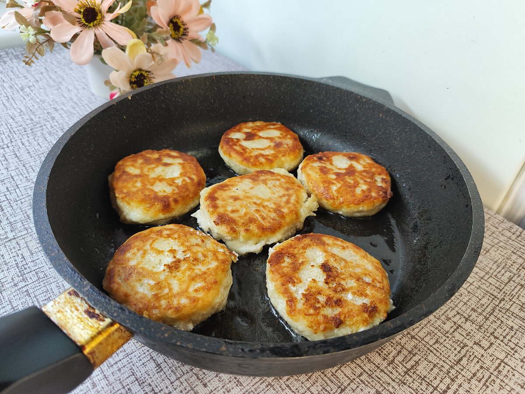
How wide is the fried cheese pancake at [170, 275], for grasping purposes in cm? around 8.5 centimeters
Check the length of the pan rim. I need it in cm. around 23.1 centimeters
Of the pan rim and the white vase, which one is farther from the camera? the white vase
